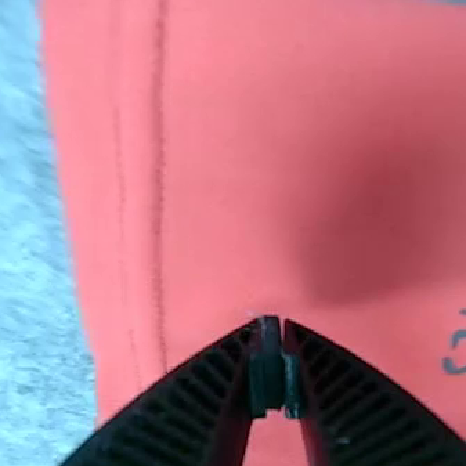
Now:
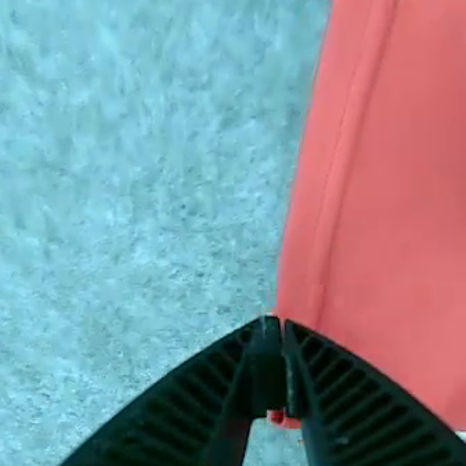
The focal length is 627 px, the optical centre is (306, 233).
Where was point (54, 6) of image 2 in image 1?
out of view
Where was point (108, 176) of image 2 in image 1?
out of view
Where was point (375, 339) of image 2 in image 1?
hidden
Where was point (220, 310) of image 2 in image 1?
[21, 390]
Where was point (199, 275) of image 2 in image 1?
out of view
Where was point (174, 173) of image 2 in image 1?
out of view
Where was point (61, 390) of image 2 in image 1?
out of view
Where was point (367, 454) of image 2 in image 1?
on the gripper
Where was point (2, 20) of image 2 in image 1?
out of view
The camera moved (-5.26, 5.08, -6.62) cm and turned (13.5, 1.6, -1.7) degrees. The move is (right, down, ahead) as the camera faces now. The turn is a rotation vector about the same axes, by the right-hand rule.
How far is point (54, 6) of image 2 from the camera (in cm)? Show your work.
In image 1: out of view, so can't triangulate
Depth by eye ~ 17.9 cm
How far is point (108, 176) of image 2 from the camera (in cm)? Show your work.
In image 1: out of view, so can't triangulate
Depth by eye ~ 19.9 cm
